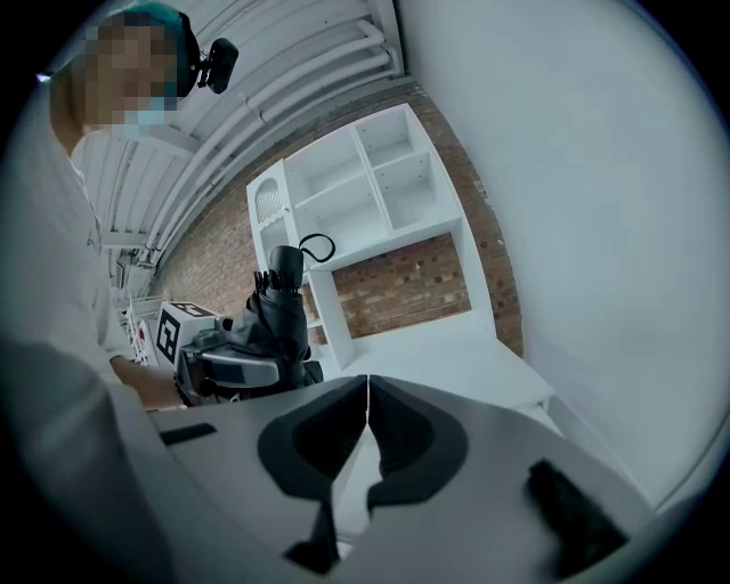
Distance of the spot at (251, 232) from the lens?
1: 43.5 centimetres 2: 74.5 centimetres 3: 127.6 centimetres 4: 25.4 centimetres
3
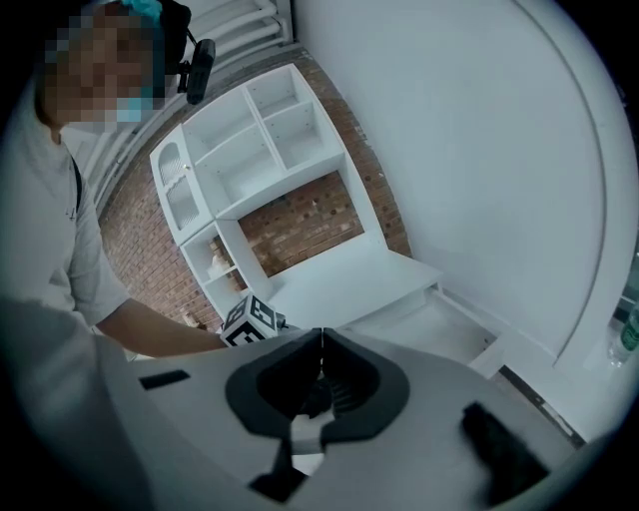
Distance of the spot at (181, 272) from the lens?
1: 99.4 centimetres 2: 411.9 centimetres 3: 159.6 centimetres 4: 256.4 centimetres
1
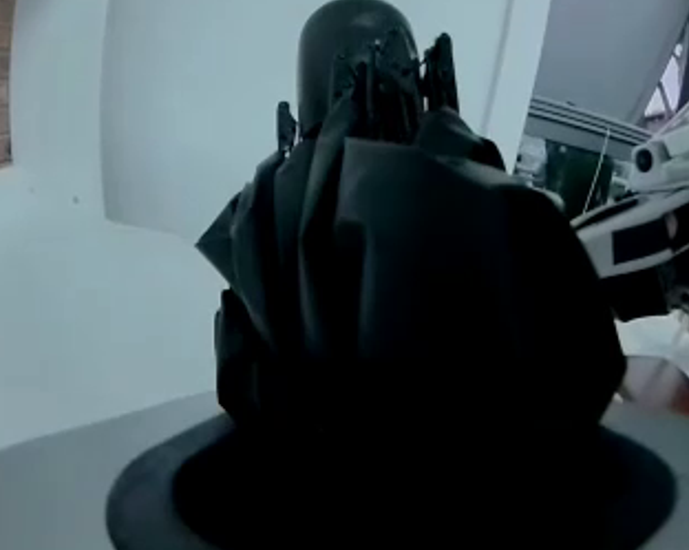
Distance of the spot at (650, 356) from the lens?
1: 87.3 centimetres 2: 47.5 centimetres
1
